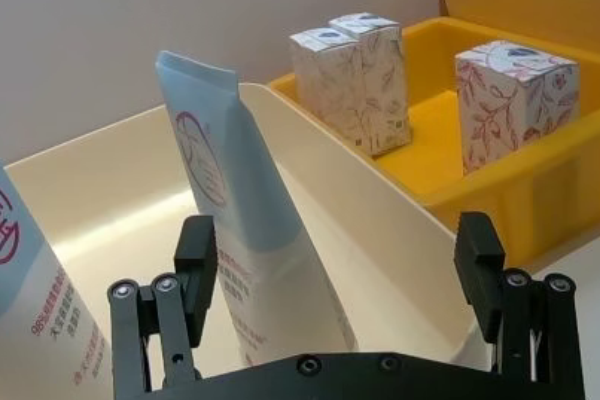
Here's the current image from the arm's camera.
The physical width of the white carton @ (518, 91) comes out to 6.8 centimeters.
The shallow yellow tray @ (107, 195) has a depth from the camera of 46.4 centimeters.
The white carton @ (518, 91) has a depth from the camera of 29.0 centimeters.
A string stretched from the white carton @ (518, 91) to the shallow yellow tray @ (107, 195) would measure 32.6 centimeters.
